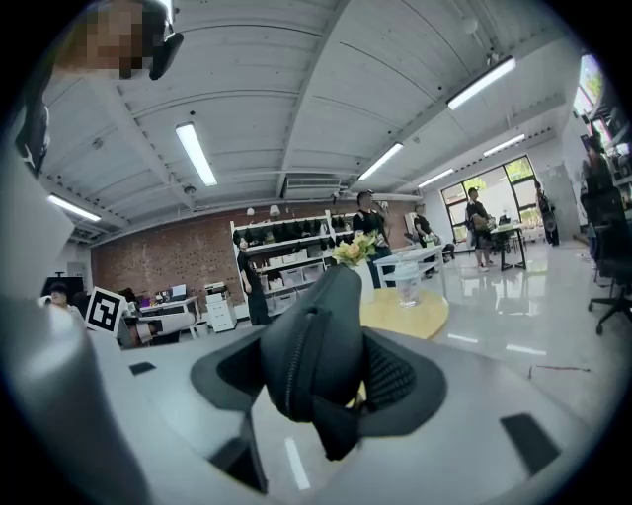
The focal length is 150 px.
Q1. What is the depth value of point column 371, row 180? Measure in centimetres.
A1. 422.7 centimetres

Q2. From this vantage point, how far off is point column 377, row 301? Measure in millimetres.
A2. 672 millimetres

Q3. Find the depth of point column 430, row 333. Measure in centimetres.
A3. 31.0 centimetres

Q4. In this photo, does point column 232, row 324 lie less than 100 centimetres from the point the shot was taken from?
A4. nope

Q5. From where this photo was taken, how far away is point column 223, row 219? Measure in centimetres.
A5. 315.6 centimetres

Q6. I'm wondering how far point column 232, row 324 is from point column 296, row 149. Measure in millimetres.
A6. 3549 millimetres

